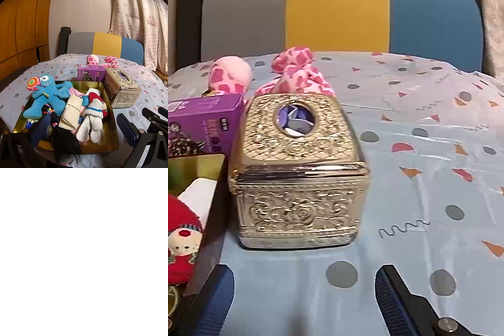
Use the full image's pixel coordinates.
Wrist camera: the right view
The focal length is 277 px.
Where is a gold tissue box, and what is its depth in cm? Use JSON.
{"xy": [297, 168], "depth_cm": 21.8}
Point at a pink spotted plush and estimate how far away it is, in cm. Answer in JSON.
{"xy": [292, 74], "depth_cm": 33.1}
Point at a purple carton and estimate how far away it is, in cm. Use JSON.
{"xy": [195, 128], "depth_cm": 31.4}
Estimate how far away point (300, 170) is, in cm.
21.8
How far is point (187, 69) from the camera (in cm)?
88.4
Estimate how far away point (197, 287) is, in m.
0.196
